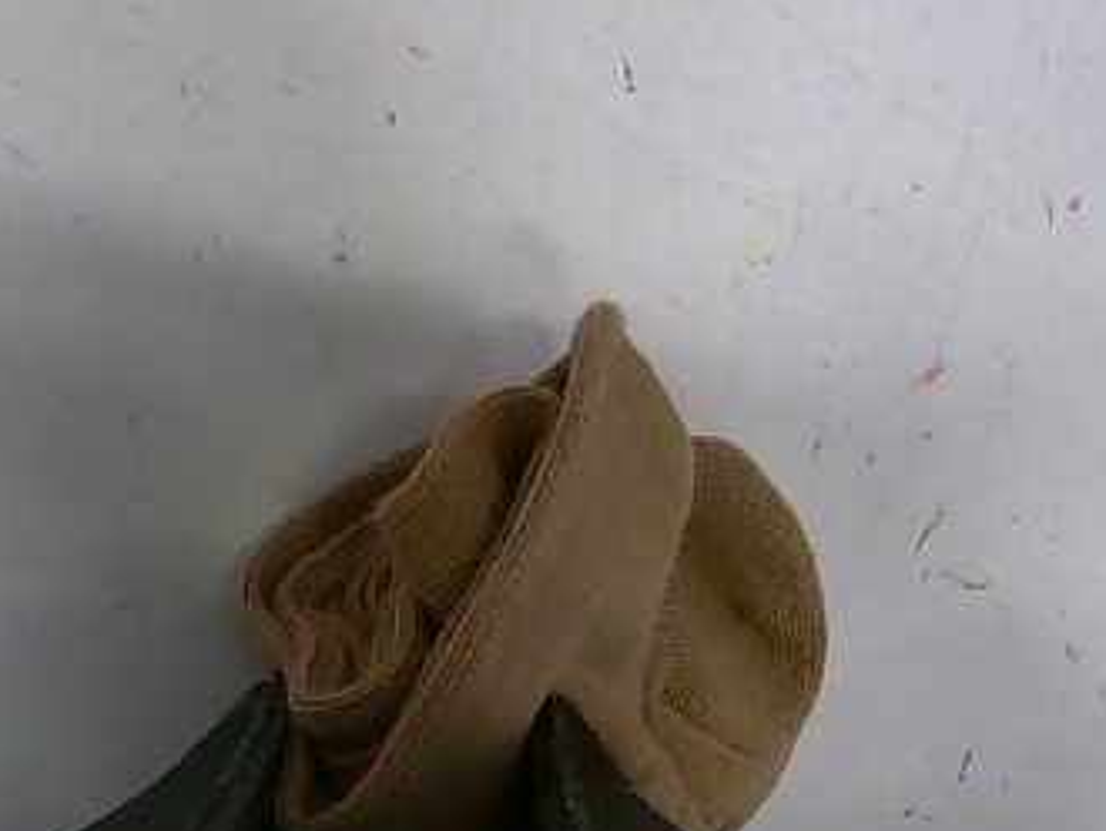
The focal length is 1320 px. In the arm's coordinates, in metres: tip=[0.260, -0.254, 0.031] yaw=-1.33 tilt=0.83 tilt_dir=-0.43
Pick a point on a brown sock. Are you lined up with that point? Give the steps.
Brown sock: pixel (584, 554)
Going straight down, the gripper lands at: (322, 662)
Error right in the picture ≈ 0.010 m
Error up in the picture ≈ 0.021 m
Picture right, in the arm's axes = (cos(yaw), sin(yaw)) = (cos(-1.33), sin(-1.33)) = (0.238, -0.971)
Picture up, in the arm's axes = (-sin(yaw), cos(yaw)) = (0.971, 0.238)
Move = error right × picture right + error up × picture up = 0.010 × (0.238, -0.971) + 0.021 × (0.971, 0.238) = (0.023, -0.005) m
New position = tip + move = (0.260, -0.254) + (0.023, -0.005) = (0.283, -0.259) m
Distance to move = √(0.023² + (-0.005)²) = 0.024 m
Lined up (within 0.02 m)? 0.024 ≥ 0.02, so no
